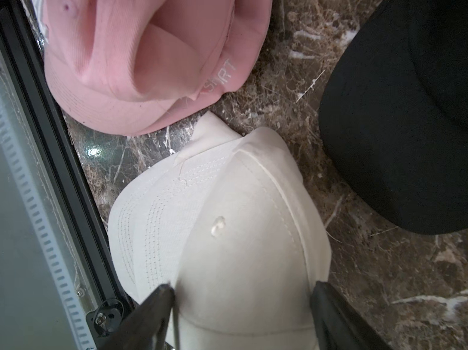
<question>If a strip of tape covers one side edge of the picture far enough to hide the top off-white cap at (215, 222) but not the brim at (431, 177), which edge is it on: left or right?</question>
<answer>left</answer>
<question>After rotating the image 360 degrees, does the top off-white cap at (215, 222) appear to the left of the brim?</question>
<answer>yes</answer>
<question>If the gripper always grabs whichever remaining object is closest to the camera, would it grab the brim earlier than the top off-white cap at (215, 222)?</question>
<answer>no</answer>
